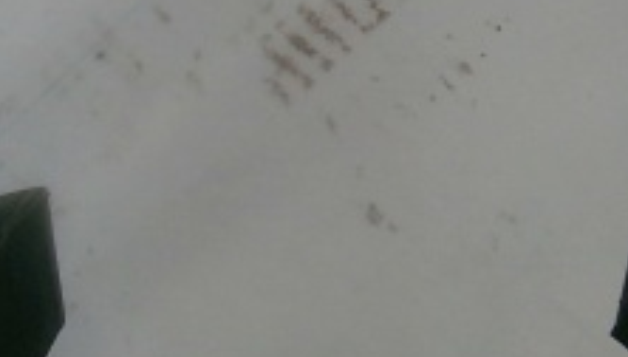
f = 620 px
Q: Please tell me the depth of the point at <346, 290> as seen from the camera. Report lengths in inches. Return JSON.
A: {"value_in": 10.6}
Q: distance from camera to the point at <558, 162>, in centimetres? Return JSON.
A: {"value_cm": 27.6}
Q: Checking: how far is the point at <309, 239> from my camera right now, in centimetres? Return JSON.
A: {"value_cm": 26.9}
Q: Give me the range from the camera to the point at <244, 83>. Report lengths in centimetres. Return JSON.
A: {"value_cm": 26.6}
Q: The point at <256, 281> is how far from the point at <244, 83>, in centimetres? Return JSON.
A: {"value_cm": 8.6}
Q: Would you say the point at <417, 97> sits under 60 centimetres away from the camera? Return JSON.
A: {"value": true}
